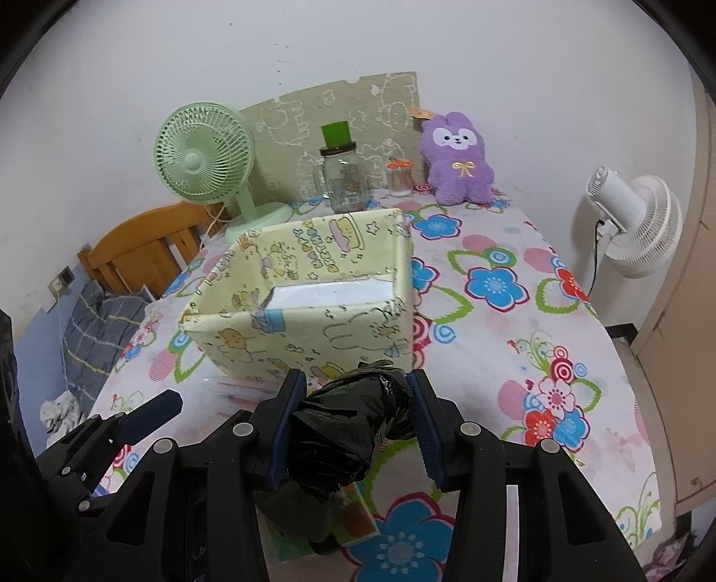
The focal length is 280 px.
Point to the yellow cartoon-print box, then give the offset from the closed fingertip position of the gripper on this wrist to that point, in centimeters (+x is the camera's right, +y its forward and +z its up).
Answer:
(313, 331), offset (-3.1, 6.1, 1.9)

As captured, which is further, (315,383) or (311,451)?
(315,383)

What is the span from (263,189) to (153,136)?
1.356 ft

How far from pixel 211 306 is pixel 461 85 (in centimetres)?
64.1

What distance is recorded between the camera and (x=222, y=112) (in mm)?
347

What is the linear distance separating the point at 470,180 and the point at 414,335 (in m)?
0.359

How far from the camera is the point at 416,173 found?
0.594 m

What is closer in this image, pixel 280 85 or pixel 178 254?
pixel 280 85

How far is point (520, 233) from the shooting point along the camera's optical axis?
1.245 feet

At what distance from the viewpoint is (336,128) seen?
1.417ft

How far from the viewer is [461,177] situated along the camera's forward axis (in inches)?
17.82

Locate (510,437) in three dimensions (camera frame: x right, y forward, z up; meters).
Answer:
(0.122, 0.175, -0.103)

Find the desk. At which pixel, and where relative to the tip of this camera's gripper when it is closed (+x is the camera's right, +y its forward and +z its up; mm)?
(514, 340), offset (157, 112, 3)

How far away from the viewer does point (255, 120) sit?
52.6 centimetres

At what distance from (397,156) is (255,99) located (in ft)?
1.236

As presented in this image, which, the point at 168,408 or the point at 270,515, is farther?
the point at 168,408

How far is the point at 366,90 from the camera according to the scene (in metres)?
0.469

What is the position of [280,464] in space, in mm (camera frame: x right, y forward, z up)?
(-22, 71, -47)

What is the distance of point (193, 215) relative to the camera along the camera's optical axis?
673 mm
